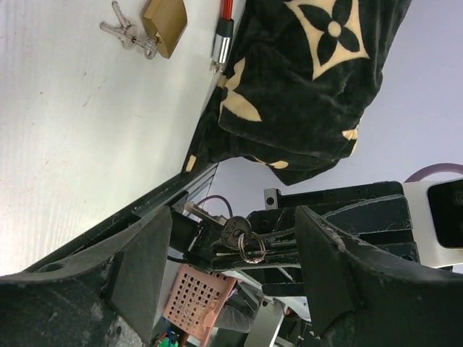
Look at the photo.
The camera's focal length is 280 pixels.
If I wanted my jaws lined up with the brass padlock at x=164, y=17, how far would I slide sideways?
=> For the brass padlock at x=164, y=17: 6.0 cm to the left.
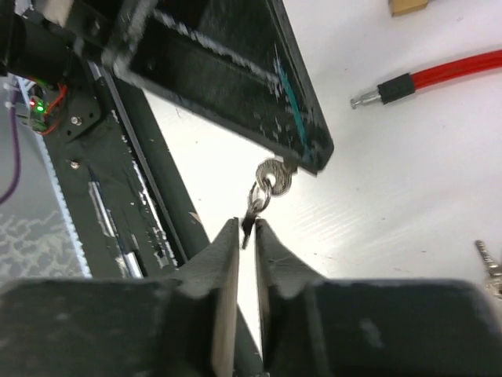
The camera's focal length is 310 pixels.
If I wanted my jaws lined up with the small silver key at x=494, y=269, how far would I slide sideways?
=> For the small silver key at x=494, y=269: 18.3 cm to the right.
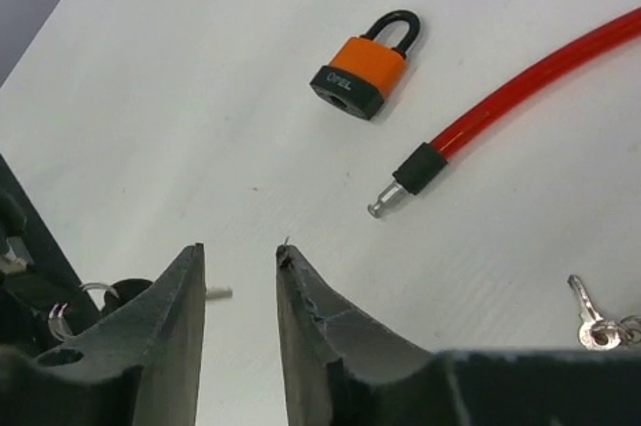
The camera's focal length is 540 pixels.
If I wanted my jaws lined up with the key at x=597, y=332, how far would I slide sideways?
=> For the key at x=597, y=332: 15.1 cm to the right.
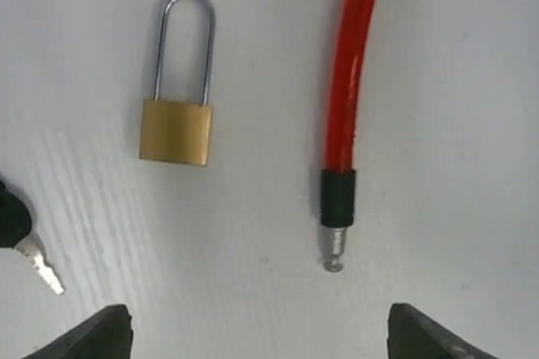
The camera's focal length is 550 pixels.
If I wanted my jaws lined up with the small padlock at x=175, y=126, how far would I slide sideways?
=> For the small padlock at x=175, y=126: 3.6 cm to the left.
